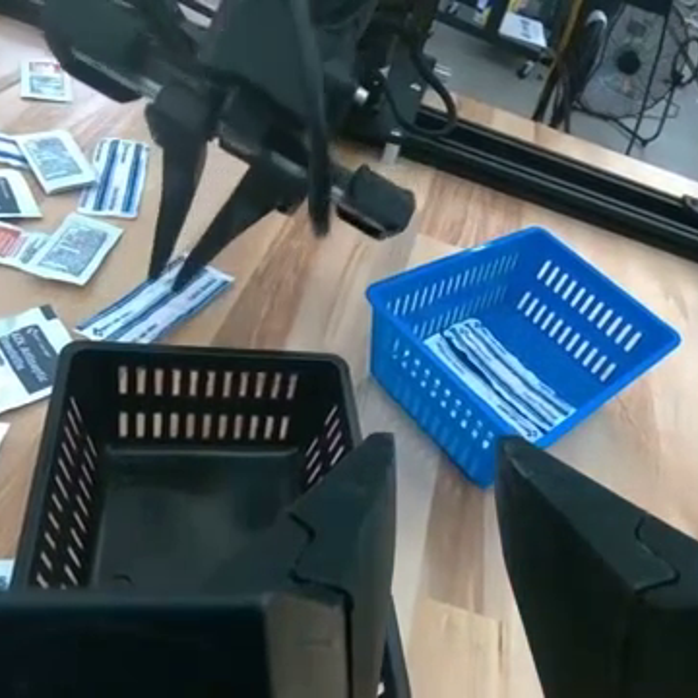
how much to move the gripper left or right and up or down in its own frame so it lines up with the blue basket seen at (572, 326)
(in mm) right 106 mm, then down 69 mm
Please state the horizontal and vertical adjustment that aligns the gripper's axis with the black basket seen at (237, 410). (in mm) left 77 mm, then down 66 mm
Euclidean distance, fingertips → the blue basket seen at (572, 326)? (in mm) ~308 mm
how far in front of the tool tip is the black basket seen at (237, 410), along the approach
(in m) ~0.154 m
